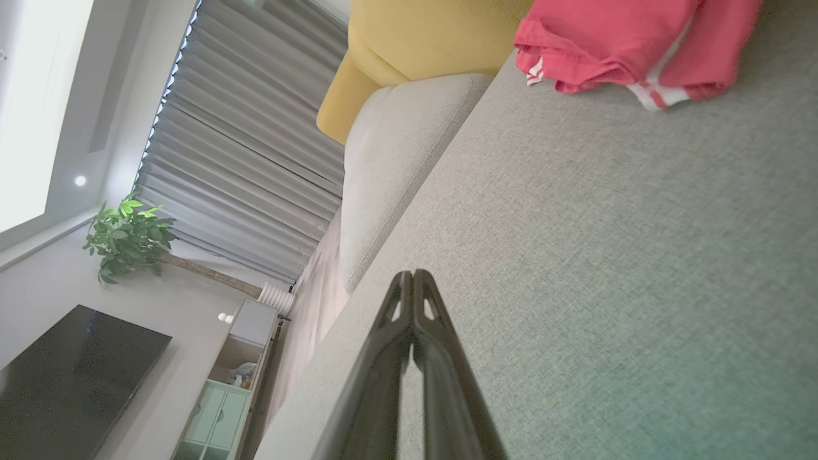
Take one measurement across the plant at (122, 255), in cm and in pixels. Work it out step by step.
True size ≈ 74.5 cm
Opposite edges: (109, 284), (145, 209)
Apparent size = √((145 − 109)² + (284 − 209)²) = 83 px
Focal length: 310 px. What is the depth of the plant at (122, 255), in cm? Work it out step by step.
Depth = focal length × true size / apparent size = 310 × 74.5 / 83 = 278.3 cm
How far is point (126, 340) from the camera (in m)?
2.288
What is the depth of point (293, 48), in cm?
303.7
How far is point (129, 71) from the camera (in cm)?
279.0
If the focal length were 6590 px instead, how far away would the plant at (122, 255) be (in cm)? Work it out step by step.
Depth = focal length × true size / apparent size = 6590 × 74.5 / 83 = 5915.1 cm
